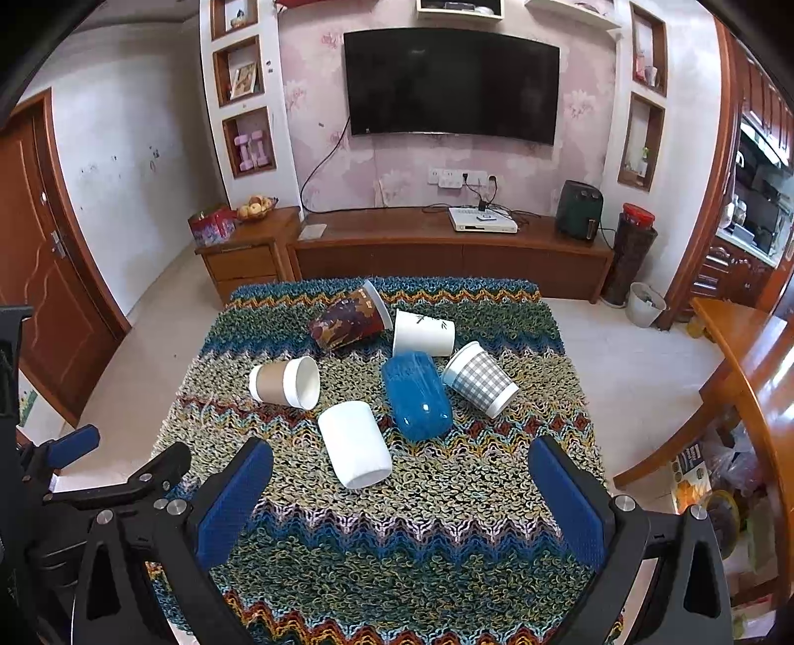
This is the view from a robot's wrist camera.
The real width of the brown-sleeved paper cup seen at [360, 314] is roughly 3 inches.
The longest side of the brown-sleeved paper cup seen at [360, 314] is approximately 5 inches.
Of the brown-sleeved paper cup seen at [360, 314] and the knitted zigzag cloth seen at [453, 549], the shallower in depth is the knitted zigzag cloth.
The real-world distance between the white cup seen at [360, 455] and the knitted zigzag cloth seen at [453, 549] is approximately 6 inches.
